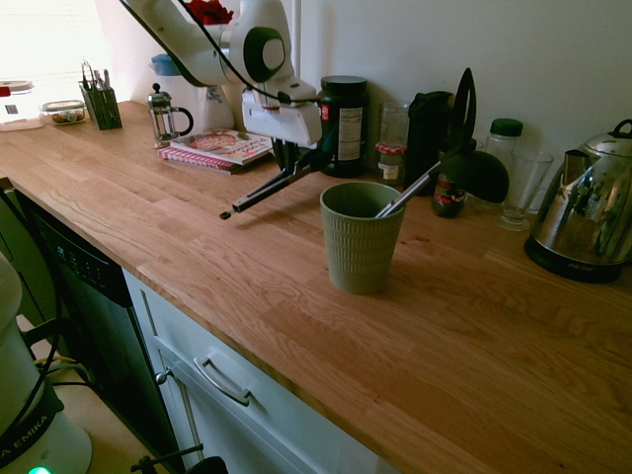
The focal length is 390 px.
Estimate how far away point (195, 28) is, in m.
0.637
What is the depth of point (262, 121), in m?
0.809
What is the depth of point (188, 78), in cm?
67.1
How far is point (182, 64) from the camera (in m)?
0.648
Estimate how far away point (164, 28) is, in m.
0.577
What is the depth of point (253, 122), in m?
0.830
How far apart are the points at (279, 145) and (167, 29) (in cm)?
30.4
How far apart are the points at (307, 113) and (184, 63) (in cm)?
22.6
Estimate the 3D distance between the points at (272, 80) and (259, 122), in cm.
12.2
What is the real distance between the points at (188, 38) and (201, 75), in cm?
5.8
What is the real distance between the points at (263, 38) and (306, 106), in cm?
14.9
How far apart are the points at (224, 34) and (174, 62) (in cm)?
10.5
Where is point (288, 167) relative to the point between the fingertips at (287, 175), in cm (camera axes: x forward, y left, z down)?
-2.4, -0.4, -1.4
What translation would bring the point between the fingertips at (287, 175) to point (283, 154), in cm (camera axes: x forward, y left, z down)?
-4.4, 0.5, -3.7
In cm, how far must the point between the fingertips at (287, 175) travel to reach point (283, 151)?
6.5
